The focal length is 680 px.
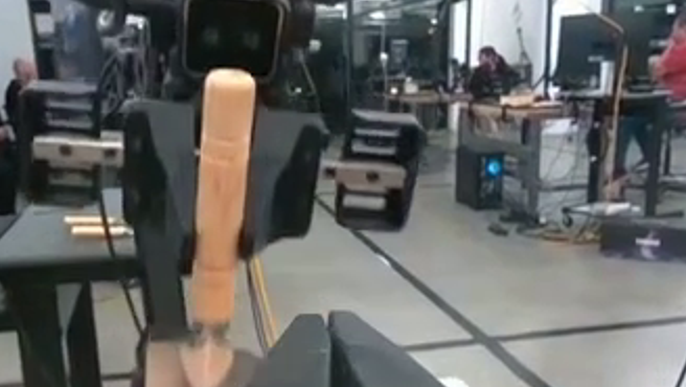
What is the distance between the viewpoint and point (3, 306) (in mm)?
1101

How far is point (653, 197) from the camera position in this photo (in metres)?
4.916

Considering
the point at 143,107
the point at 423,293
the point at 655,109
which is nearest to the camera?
the point at 143,107

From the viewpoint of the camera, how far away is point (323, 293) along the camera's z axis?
390.8 centimetres

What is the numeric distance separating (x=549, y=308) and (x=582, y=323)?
220mm

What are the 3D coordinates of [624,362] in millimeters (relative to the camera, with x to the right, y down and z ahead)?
(1185, 728, 3003)

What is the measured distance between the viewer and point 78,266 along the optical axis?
3.594ft

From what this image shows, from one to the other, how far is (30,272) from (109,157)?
901 mm

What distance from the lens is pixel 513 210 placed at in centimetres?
542.8

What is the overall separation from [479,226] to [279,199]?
5036mm

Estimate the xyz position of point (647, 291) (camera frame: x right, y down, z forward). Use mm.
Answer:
(1623, 538, 3834)

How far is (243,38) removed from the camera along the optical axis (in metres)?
0.309

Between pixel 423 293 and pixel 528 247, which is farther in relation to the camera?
pixel 528 247

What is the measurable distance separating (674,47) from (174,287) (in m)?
5.162

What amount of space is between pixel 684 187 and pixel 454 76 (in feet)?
6.771

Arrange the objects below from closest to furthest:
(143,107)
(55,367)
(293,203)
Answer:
(143,107)
(293,203)
(55,367)

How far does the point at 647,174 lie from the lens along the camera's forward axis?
491.8 centimetres

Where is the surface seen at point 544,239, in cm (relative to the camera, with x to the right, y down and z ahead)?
(137.3, 32.7, 486.6)

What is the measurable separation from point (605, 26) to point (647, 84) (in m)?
0.477

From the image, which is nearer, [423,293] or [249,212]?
[249,212]

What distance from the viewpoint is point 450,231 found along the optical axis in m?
5.172

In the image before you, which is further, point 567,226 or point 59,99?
point 567,226

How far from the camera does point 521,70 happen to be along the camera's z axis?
6.104 metres
